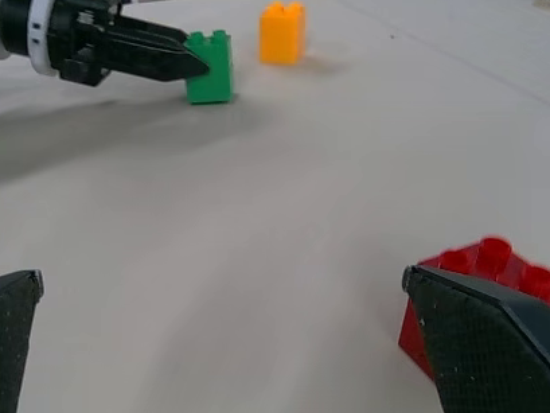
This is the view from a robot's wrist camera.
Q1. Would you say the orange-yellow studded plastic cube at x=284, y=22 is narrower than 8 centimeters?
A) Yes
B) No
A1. A

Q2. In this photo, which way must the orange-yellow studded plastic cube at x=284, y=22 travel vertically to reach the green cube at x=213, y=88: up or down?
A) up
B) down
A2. B

